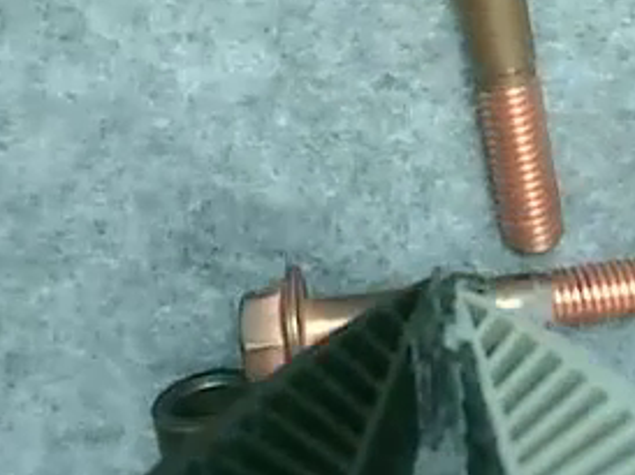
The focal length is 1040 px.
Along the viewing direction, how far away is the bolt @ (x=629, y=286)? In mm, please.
Around 160 millimeters
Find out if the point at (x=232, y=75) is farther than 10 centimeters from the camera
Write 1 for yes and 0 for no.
1
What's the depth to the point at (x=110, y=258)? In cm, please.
Around 17.3 centimeters
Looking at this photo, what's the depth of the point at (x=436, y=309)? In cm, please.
Around 12.0 centimeters
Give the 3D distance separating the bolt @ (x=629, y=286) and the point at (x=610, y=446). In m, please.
Around 0.070 meters
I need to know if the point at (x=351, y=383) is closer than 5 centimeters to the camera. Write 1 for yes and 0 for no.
0
